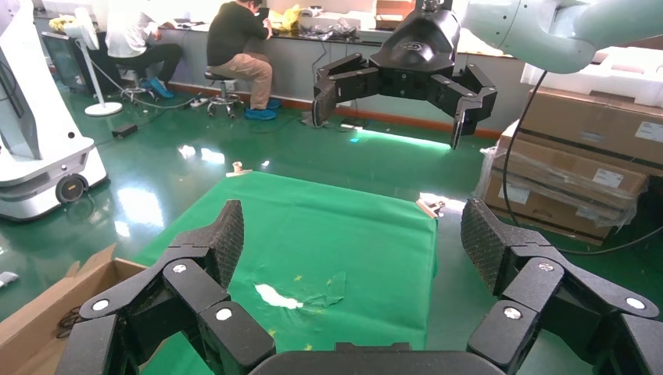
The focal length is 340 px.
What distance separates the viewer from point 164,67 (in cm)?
401.1

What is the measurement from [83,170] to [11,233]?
21.53 inches

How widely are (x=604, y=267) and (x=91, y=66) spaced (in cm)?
479.9

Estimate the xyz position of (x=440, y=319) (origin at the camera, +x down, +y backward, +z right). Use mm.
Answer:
(598, -1587, 507)

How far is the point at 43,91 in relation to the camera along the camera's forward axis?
2019mm

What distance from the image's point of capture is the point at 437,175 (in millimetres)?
2652

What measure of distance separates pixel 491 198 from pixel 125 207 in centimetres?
237.8

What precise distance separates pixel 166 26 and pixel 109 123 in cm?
126.5

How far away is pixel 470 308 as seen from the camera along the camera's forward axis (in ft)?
5.357

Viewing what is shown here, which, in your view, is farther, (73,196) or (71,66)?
(71,66)

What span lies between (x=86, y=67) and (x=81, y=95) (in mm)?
389

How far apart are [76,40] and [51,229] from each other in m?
2.483

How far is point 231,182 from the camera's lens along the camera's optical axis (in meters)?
0.926

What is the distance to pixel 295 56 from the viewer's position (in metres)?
3.494

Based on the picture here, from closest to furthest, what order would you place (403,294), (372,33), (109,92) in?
(403,294) < (372,33) < (109,92)

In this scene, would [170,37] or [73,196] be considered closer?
[73,196]

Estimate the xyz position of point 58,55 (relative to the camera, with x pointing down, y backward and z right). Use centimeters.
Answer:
(-156.5, -385.6, -313.6)

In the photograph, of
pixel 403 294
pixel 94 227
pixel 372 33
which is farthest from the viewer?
pixel 372 33

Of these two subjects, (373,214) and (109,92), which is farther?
(109,92)

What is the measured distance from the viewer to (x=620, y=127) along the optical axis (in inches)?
61.24

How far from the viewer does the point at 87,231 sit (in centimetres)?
208.5

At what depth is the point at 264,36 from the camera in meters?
3.246

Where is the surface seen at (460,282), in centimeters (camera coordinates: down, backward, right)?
(47.3, -176.3, 66.8)
